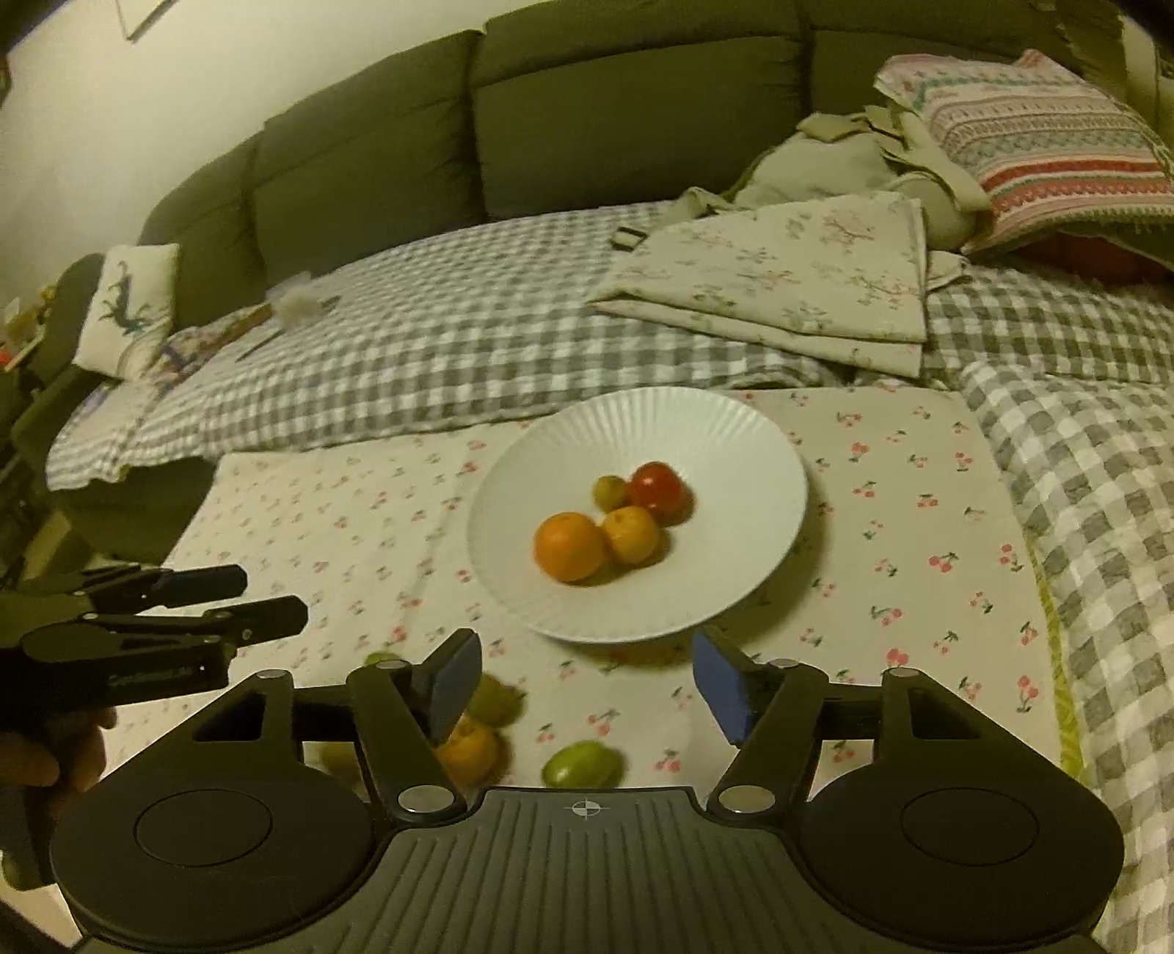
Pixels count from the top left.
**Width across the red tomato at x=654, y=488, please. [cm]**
approximately 4.0 centimeters

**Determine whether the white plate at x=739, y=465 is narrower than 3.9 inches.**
no

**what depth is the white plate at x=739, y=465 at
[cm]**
approximately 34.2 centimeters

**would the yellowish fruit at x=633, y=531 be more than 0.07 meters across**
no

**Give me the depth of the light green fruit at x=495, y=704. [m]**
approximately 0.276 meters

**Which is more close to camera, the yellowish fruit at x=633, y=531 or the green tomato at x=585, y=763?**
the green tomato

